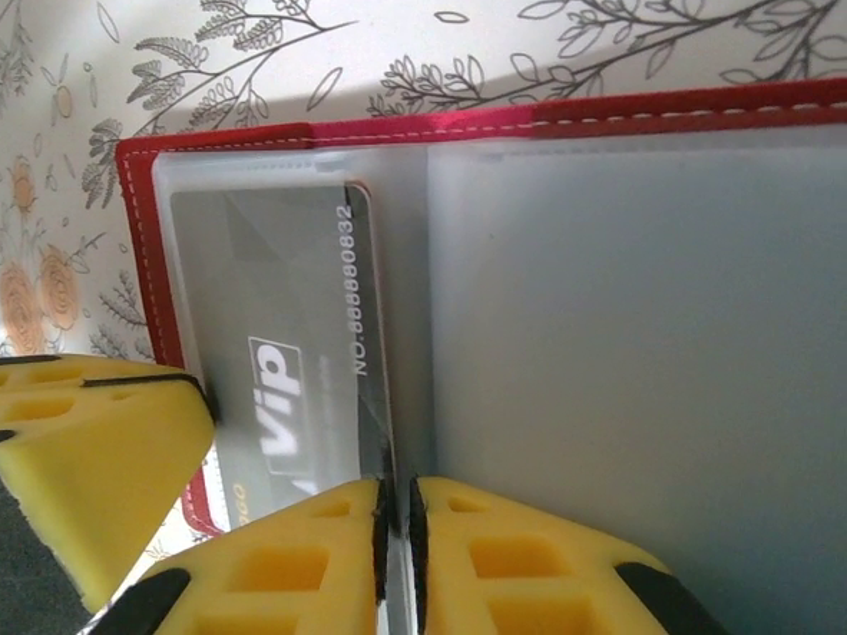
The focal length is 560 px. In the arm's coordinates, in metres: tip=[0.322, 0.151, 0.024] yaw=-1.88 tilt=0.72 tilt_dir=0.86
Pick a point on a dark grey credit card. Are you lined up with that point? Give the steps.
Dark grey credit card: pixel (278, 265)
Where the gripper would land if it went straight down: (404, 500)
Error right in the picture ≈ -0.025 m
Error up in the picture ≈ 0.038 m
Picture right, in the arm's axes = (cos(yaw), sin(yaw)) = (cos(-1.88), sin(-1.88)) = (-0.304, -0.953)
Picture up, in the arm's axes = (-sin(yaw), cos(yaw)) = (0.953, -0.304)
Move = error right × picture right + error up × picture up = -0.025 × (-0.304, -0.953) + 0.038 × (0.953, -0.304) = (0.044, 0.012) m
Target = tip + move = (0.322, 0.151) + (0.044, 0.012) = (0.366, 0.163) m
Distance to move = √(0.044² + 0.012²) = 0.046 m
Lined up (within 0.02 m)? 0.046 ≥ 0.02, so no
